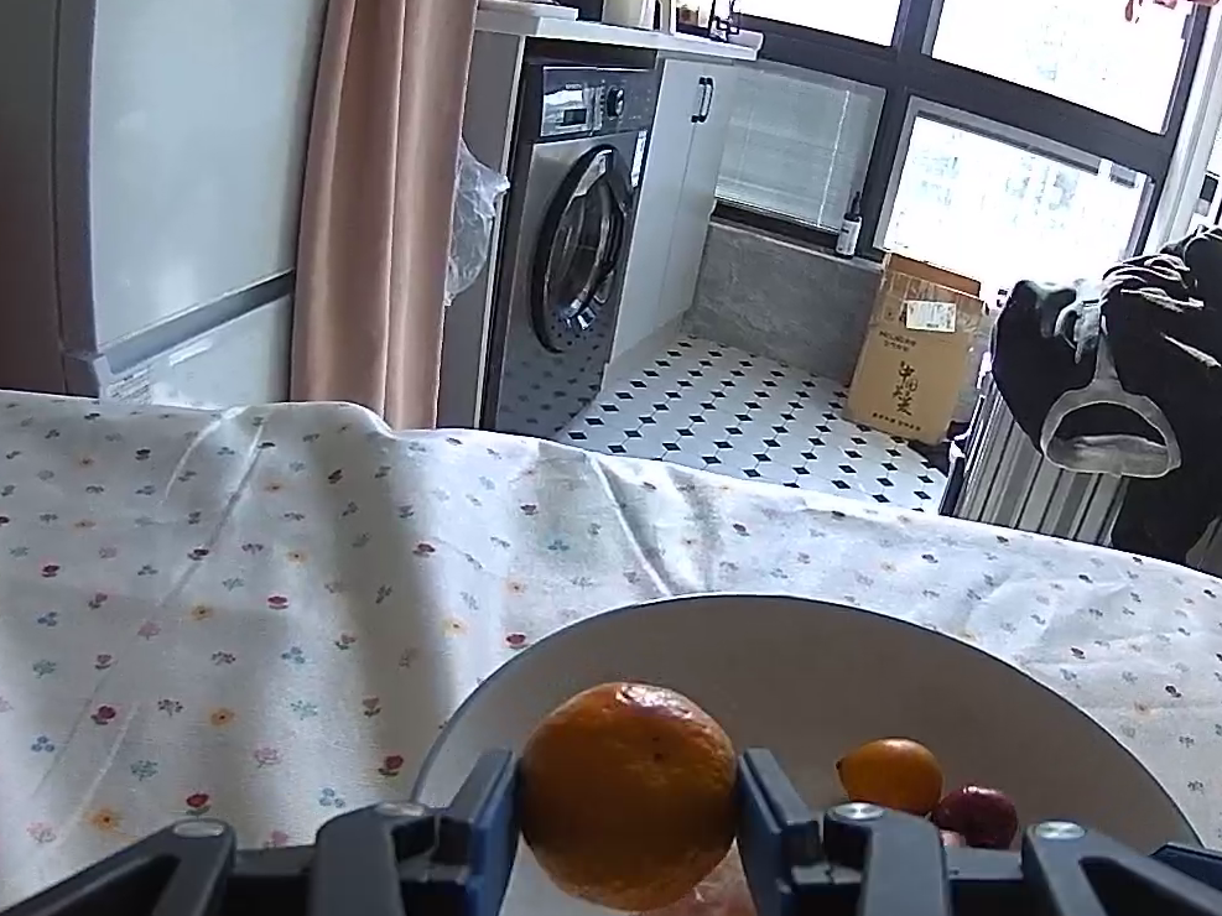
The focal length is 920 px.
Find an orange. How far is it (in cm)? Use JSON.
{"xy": [625, 779], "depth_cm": 12.9}
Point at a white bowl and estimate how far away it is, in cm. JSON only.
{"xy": [804, 678], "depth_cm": 26.5}
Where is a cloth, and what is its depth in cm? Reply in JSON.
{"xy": [55, 628], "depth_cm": 25.5}
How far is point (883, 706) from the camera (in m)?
0.27
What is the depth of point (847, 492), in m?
2.04
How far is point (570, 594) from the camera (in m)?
0.33
